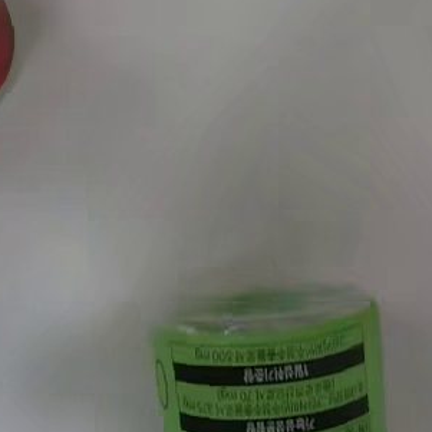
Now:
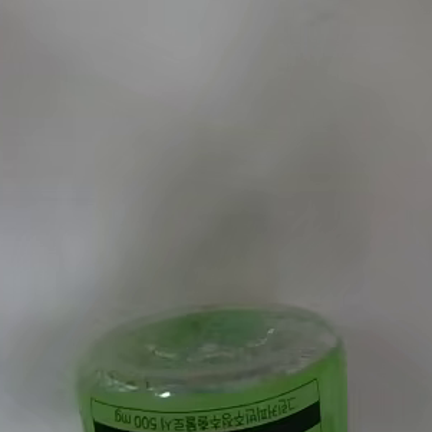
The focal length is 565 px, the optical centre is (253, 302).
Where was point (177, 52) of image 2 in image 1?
[230, 73]
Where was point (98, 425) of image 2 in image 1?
[178, 365]
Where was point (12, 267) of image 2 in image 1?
[85, 255]
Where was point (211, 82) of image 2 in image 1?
[258, 97]
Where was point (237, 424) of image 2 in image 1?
[299, 355]
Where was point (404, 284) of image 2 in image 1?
[424, 270]
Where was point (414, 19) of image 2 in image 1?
[426, 45]
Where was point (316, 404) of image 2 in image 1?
[361, 345]
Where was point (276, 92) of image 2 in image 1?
[312, 105]
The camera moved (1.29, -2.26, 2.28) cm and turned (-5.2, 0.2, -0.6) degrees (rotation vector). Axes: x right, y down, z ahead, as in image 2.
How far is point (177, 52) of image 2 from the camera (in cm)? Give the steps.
Match in image 1: (230, 73)
Lens distortion: small
Corrected for the turn = (230, 73) rotated by (5.2, -0.2, 0.6) degrees = (230, 11)
Disparity in x = 230 - 177 = 53 px
Pixels from centre = 230 - 253 = -23 px
Depth = (focal length × move right - pixels from centre × move ahead) / disparity = (565 × 1.29 - (-23) × 2.28) / 53 = (728.85 - (-52.44)) / 53 = 781.29 / 53 = 14.7 cm
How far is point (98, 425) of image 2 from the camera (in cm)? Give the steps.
Match in image 1: (178, 365)
Lens distortion: small
Corrected for the turn = (178, 365) rotated by (5.2, -0.2, 0.6) degrees = (176, 313)
Disparity in y = 313 - 425 = -112 px
Pixels from centre = 313 - 302 = 11 px
Depth = (focal length × move down - pixels from centre × move ahead) / disparity = (565 × (-2.26) - 11 × 2.28) / (-112) = (-1276.9 - 25.08) / (-112) = -1301.98 / (-112) = 11.6 cm
